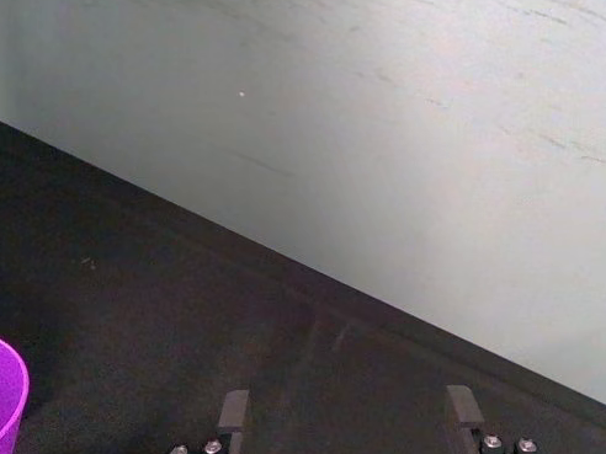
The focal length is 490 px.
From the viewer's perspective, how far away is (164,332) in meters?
0.315

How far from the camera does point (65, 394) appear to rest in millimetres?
263

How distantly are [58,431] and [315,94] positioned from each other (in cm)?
53.7

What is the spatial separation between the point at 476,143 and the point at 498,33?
0.442ft

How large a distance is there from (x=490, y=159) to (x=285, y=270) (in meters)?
0.363

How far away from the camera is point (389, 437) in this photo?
0.971ft

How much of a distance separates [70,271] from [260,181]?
43.8cm

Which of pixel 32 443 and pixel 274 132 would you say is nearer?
pixel 32 443

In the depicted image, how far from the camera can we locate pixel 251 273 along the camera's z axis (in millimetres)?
393

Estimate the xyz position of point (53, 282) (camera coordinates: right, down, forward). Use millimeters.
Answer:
(-167, 37, 327)

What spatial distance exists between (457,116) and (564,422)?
1.305ft

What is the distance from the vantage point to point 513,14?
1.840 feet

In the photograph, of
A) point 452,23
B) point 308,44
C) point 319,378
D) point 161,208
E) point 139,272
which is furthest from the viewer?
point 308,44

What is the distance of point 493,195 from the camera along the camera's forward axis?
0.645 m

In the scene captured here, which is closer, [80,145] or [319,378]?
[319,378]

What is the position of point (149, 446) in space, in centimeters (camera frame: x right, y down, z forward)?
(-7.9, 11.3, 25.1)

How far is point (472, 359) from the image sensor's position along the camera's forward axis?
0.379 meters

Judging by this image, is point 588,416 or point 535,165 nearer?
point 588,416

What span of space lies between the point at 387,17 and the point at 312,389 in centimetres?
48.6

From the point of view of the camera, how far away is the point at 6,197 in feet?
1.279

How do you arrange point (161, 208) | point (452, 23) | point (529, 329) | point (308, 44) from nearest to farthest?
point (161, 208)
point (452, 23)
point (308, 44)
point (529, 329)

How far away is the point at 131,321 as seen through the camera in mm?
316

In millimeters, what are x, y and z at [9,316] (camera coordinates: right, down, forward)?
(-177, 54, 294)
